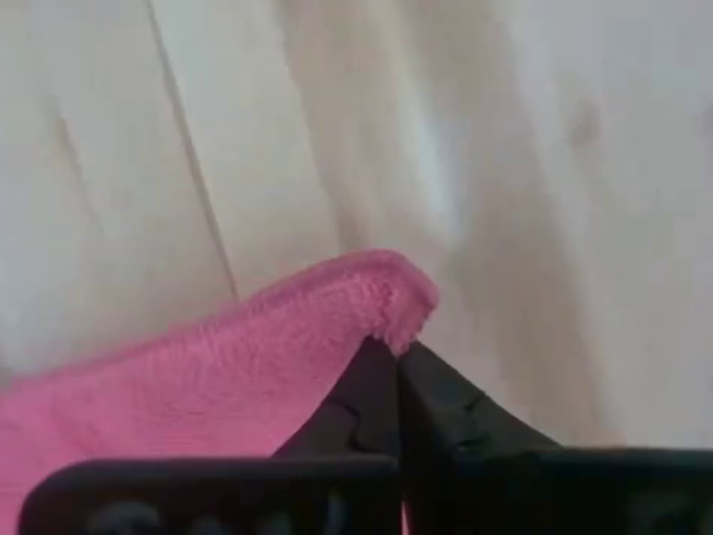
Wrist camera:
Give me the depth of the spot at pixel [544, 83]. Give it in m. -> Around 0.186 meters.
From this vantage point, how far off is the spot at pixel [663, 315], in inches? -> Somewhere near 7.6 inches.
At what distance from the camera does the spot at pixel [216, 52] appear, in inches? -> Estimated at 7.0 inches.
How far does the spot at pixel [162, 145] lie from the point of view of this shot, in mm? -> 178 millimeters, roughly.
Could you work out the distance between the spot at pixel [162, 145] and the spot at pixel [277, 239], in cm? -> I'd say 5.5 centimeters.
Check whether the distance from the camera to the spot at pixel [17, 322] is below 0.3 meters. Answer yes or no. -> yes
